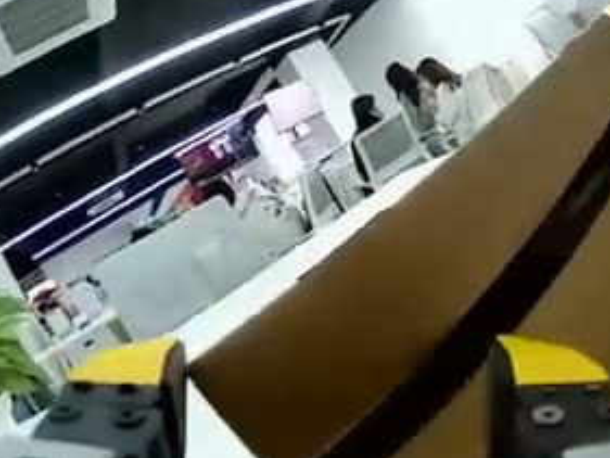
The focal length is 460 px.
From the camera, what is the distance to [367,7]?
6.029 metres

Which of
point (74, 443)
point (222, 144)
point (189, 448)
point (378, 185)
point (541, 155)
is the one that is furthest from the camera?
point (222, 144)

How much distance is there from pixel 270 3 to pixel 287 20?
68.1 cm

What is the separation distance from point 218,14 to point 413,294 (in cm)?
463.1

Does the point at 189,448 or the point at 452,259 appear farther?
the point at 189,448

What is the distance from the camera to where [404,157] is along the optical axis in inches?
126.75

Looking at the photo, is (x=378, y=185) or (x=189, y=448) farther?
(x=378, y=185)

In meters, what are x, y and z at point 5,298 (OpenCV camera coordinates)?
(-0.455, 0.126, 0.588)

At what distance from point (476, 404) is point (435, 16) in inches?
241.46

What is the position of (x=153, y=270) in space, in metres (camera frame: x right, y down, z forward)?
(-0.414, 0.123, 1.207)

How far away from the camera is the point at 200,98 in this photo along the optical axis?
580.2cm

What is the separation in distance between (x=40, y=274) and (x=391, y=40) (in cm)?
575.9

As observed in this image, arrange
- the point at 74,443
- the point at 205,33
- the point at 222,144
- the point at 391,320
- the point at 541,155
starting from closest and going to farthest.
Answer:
the point at 74,443 < the point at 391,320 < the point at 541,155 < the point at 222,144 < the point at 205,33

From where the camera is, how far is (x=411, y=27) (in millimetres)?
5667

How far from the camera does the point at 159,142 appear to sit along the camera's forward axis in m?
5.911

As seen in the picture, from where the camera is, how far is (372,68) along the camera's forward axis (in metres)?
6.539

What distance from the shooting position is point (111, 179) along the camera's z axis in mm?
5916

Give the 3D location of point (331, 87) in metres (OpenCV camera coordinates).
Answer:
(0.357, -1.940, 6.098)

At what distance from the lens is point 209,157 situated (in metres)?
3.666

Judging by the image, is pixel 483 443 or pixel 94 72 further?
pixel 94 72

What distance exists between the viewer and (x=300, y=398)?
119mm

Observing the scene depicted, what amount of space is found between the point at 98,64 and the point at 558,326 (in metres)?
4.153

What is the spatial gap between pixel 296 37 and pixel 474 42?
239.0 centimetres
